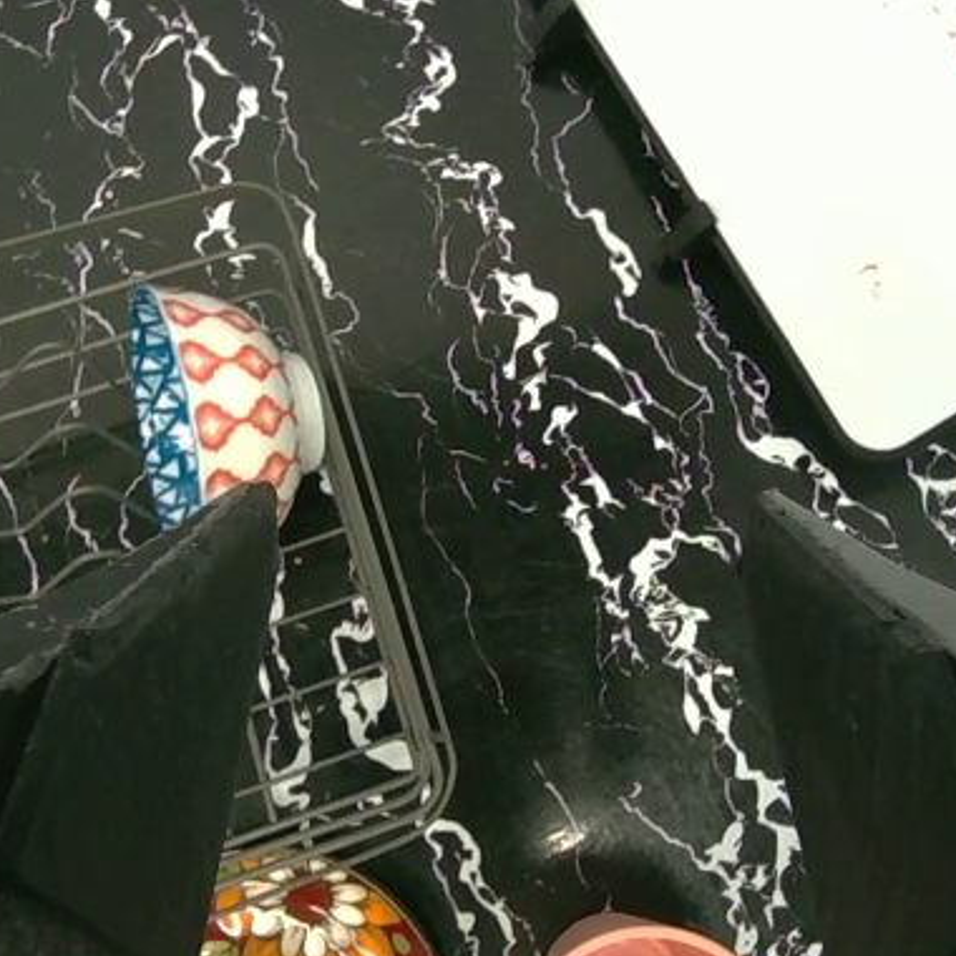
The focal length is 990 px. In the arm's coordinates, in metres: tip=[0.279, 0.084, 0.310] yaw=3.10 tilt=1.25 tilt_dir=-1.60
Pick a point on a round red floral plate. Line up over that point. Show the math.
Round red floral plate: pixel (335, 924)
Where the gripper would land: (540, 688)
Offset right in the image ≈ -0.082 m
Offset up in the image ≈ -0.091 m
Image right, in the arm's axes = (cos(yaw), sin(yaw)) = (cos(3.10), sin(3.10)) = (-0.999, 0.042)
Image up, in the arm's axes = (-sin(yaw), cos(yaw)) = (-0.042, -0.999)
Move = offset right · image right + offset up · image up = -0.082 · (-0.999, 0.042) + (-0.091) · (-0.042, -0.999) = (0.086, 0.087) m
New position = tip + move = (0.279, 0.084) + (0.086, 0.087) = (0.365, 0.171) m
Length of the move = √(0.086² + 0.087²) = 0.122 m
Lined up to begin with (within 0.02 m)? 0.122 ≥ 0.02, so no
